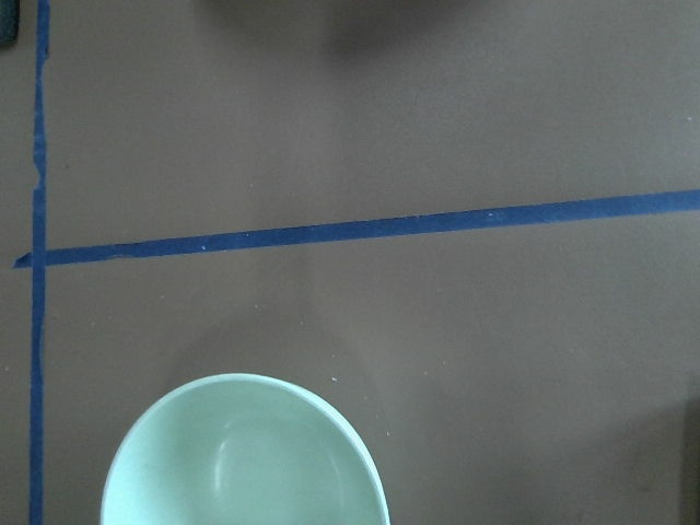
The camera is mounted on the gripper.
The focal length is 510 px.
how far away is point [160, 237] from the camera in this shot 30.5 cm
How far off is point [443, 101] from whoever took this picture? 27.9 cm
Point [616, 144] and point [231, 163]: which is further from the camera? point [231, 163]
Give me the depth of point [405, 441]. 26.7 cm
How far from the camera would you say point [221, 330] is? 29.2 cm
